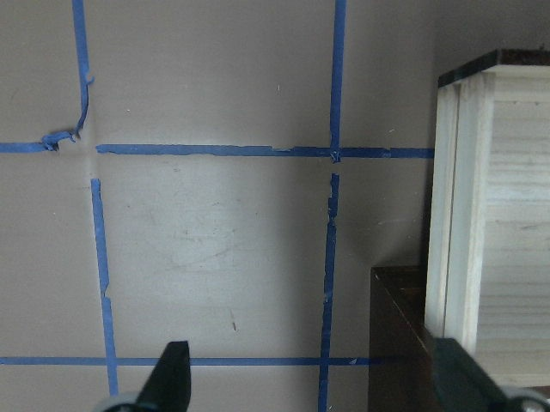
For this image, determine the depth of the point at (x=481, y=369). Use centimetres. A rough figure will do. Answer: about 12 cm
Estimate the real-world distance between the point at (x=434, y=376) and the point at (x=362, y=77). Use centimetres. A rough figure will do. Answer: about 30 cm
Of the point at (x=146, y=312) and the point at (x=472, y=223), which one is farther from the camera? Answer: the point at (x=146, y=312)
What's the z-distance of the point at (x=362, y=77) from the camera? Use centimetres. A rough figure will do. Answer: about 38 cm
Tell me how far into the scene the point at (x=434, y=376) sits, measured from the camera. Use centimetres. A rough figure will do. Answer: about 14 cm
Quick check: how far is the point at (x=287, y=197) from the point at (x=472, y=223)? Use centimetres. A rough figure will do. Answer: about 19 cm
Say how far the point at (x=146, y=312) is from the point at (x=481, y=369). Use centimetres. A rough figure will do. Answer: about 38 cm
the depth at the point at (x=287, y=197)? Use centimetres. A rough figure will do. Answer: about 41 cm
